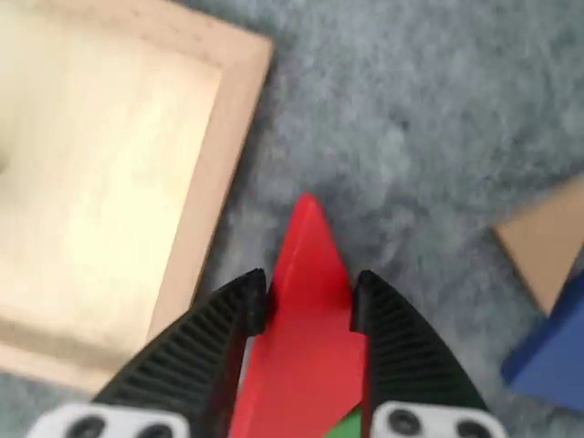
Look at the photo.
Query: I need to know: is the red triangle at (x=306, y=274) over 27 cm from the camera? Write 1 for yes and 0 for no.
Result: 0
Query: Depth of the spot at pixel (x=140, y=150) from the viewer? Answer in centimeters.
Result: 11.8 cm
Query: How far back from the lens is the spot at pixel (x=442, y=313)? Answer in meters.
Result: 0.136 m
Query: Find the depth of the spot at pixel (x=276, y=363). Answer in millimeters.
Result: 120 mm
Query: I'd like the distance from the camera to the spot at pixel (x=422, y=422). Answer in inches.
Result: 2.8 in
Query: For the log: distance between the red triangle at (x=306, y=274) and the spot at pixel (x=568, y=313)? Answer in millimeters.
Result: 83 mm
